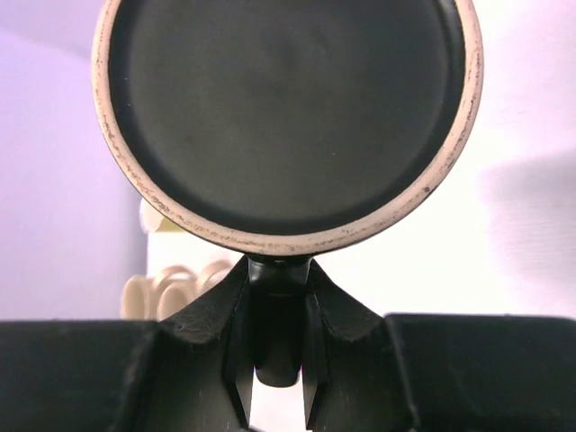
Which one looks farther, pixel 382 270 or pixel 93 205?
pixel 93 205

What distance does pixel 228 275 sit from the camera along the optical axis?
4.34 inches

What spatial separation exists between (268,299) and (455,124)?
0.07 metres

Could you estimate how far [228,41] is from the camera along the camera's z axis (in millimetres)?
97

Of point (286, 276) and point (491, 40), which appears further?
point (491, 40)

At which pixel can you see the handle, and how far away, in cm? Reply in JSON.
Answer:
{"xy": [277, 337], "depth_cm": 11.6}

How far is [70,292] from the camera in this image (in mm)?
741

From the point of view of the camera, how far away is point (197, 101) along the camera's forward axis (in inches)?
3.74

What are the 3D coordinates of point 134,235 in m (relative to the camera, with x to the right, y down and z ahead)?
(-0.366, 0.050, 0.854)

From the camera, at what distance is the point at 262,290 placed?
0.353 feet

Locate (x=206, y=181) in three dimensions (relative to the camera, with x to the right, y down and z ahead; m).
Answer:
(-0.021, -0.009, 0.092)

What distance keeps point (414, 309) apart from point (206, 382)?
1.243ft

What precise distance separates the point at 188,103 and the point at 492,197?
346 millimetres

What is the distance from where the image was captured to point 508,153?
0.34 meters

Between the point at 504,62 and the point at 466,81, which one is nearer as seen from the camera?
the point at 466,81

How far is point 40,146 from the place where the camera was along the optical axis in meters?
0.72

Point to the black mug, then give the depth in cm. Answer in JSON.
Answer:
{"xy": [288, 109], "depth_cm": 9.3}

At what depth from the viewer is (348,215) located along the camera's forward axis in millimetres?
88

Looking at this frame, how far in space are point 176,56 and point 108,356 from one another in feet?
0.28
